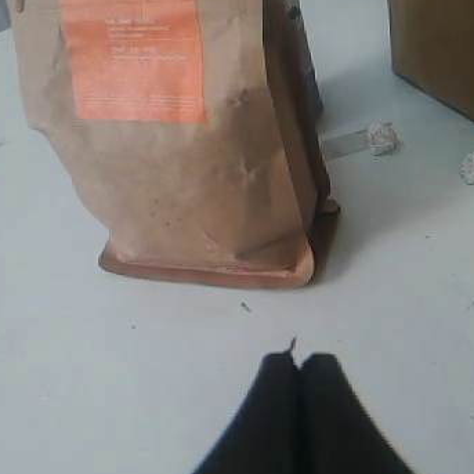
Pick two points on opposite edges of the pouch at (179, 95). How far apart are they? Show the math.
Real size ≈ 11.4 cm
Edges: (42, 131), (299, 64)
Size in pixels = √((299 − 42)² + (131 − 64)²) = 266 px
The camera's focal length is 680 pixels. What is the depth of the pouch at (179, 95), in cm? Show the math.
Depth = focal length × real size / size in pixels = 680 × 11.4 / 266 = 29.1 cm
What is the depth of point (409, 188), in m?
0.370
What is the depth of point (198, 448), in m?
0.271
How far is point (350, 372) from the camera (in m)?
0.285
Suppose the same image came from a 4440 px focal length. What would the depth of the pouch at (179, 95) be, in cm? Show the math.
Depth = focal length × real size / size in pixels = 4440 × 11.4 / 266 = 190.3 cm
